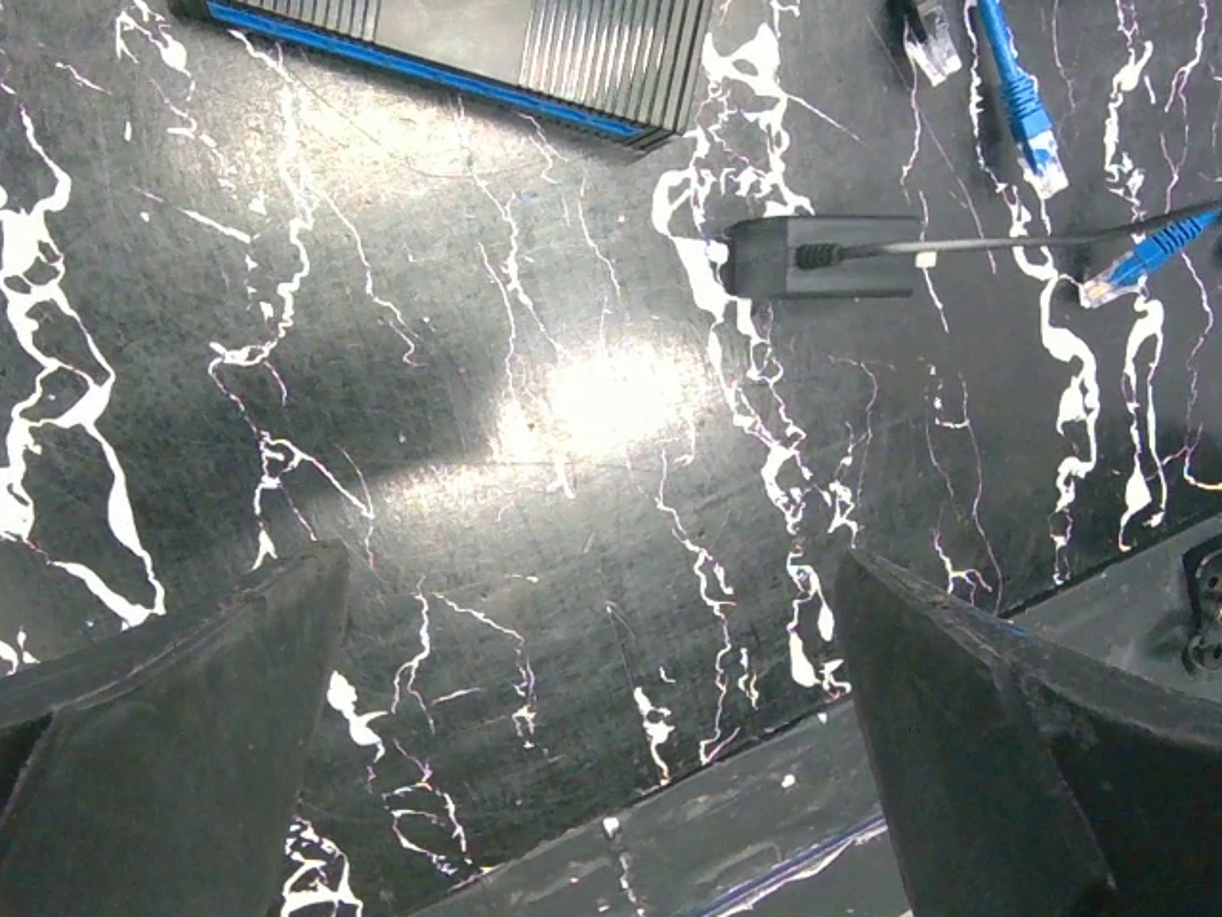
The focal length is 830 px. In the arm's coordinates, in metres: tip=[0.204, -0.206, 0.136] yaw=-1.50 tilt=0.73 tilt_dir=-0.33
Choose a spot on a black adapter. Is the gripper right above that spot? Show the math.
Black adapter: at (764, 276)
Going straight down, the gripper lands at: (466, 441)
Error right in the picture ≈ 0.099 m
Error up in the picture ≈ 0.052 m
Picture right, in the arm's axes = (cos(yaw), sin(yaw)) = (cos(-1.50), sin(-1.50)) = (0.071, -0.997)
Picture up, in the arm's axes = (-sin(yaw), cos(yaw)) = (0.997, 0.071)
Move = error right × picture right + error up × picture up = 0.099 × (0.071, -0.997) + 0.052 × (0.997, 0.071) = (0.059, -0.095) m
New position = tip + move = (0.204, -0.206) + (0.059, -0.095) = (0.263, -0.301) m
Distance to move = √(0.059² + (-0.095)²) = 0.112 m
Lined up (within 0.02 m)? 0.112 ≥ 0.02, so no
